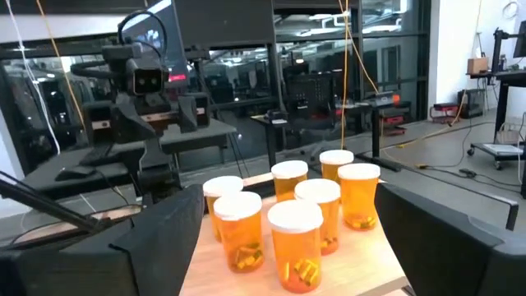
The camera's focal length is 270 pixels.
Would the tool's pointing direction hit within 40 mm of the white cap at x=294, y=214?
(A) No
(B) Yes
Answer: (A)
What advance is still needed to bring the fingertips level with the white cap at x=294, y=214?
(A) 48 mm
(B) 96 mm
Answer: (B)
